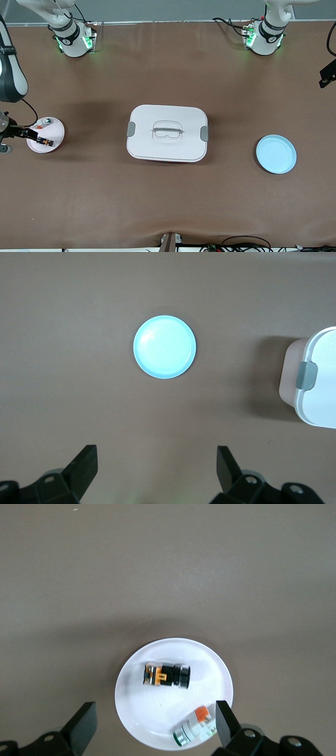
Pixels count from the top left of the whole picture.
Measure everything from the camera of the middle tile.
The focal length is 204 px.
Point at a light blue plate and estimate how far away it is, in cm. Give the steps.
Position in the image: (165, 347)
Opposite edges: (133, 347), (196, 347)
Size in the image = 196 - 133 = 63 px
True size: about 18.8 cm
Depth = focal length * true size / size in the image = 204 * 18.8 / 63 = 60.9 cm
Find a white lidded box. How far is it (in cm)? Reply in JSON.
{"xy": [320, 383], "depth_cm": 47.1}
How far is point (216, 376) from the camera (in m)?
0.631
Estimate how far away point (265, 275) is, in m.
0.585
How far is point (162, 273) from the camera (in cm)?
59.1
